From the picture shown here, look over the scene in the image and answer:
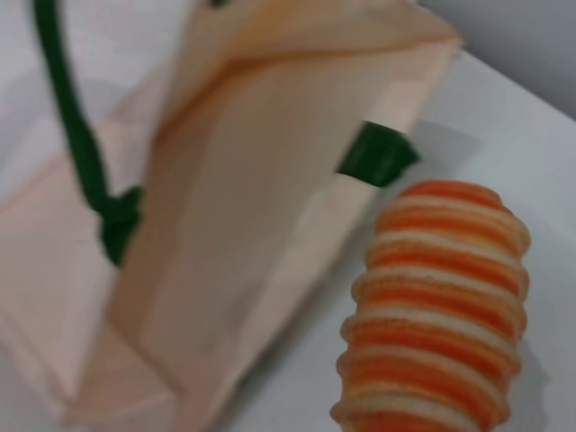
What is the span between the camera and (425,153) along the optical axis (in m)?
0.39

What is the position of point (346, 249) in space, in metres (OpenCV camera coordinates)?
(0.034, 0.021, 0.352)

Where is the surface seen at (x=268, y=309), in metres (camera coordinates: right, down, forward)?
(-0.015, 0.054, 0.318)

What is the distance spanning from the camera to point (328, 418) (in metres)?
0.29

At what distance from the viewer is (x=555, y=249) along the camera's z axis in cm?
32.5

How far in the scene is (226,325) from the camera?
12.59 inches

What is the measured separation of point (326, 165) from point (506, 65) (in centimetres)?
20.7

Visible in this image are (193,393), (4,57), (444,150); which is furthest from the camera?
(4,57)

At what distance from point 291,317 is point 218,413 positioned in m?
0.07

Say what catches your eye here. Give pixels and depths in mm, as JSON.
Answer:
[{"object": "handbag", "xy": [253, 199], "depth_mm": 355}]

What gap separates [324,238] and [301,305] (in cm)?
4.3

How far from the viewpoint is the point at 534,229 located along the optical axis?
0.34m

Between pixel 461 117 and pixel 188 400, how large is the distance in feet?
0.90

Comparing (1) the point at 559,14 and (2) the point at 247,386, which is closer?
(2) the point at 247,386

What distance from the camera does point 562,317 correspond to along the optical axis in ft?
0.98

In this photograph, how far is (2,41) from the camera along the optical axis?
21.12 inches

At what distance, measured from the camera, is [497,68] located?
46.3 cm

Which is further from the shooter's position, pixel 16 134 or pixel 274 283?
pixel 16 134
